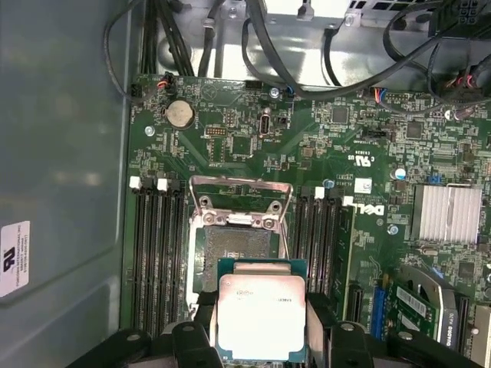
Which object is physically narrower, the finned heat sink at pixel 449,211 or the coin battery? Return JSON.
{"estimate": "coin battery"}
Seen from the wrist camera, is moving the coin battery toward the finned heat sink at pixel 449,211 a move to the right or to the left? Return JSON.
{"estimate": "right"}
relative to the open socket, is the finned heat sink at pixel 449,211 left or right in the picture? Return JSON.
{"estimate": "right"}
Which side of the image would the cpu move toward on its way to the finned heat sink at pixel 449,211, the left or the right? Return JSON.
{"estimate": "right"}
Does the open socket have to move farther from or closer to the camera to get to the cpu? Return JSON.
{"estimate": "closer"}
